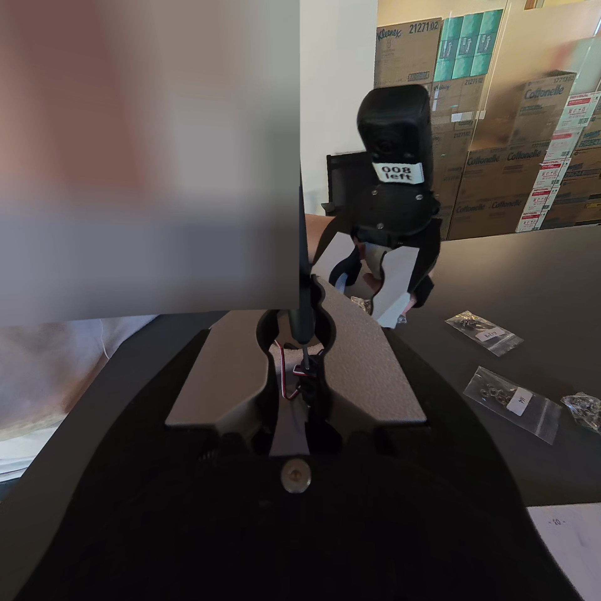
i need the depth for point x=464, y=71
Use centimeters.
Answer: 190.0 cm from the camera.
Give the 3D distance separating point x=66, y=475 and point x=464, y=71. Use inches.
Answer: It's about 113.9 in.
